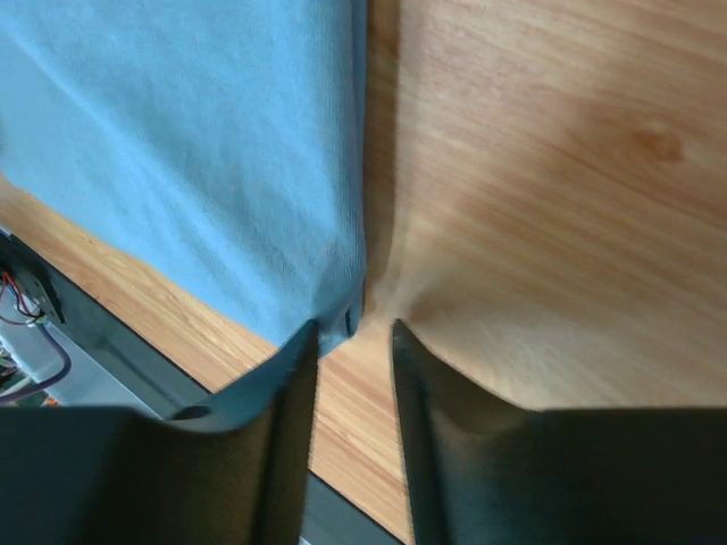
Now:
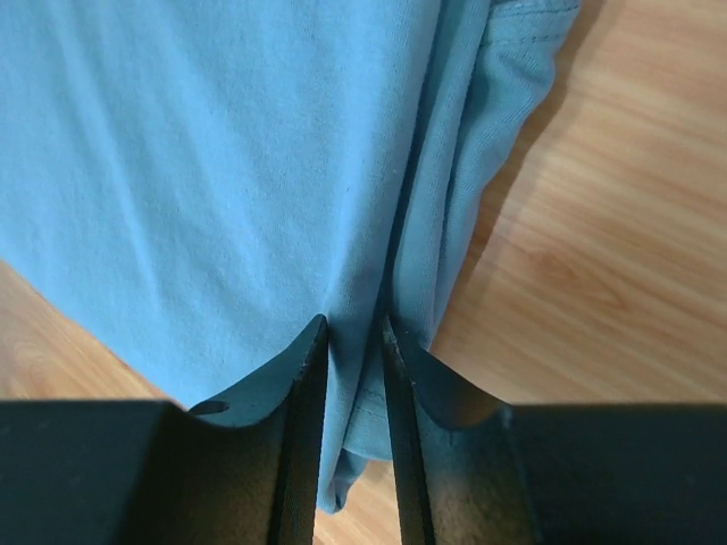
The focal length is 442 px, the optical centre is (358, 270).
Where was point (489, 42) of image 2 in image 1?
out of view
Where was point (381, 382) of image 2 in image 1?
moved
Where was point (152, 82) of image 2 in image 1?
out of view
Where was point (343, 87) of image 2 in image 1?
out of view
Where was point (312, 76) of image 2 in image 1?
out of view
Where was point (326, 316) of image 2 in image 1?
moved
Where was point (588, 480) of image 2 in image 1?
on the gripper
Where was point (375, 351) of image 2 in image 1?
moved
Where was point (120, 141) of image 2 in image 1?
out of view
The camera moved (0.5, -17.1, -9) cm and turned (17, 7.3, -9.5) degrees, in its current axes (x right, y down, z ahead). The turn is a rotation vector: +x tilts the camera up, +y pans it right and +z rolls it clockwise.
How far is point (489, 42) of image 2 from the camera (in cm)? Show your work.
Match in image 1: out of view, so can't triangulate
Depth by eye ≈ 11.2 cm
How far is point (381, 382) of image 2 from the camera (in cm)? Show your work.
Match in image 1: it moved, so can't triangulate
Depth by eye ≈ 14.8 cm
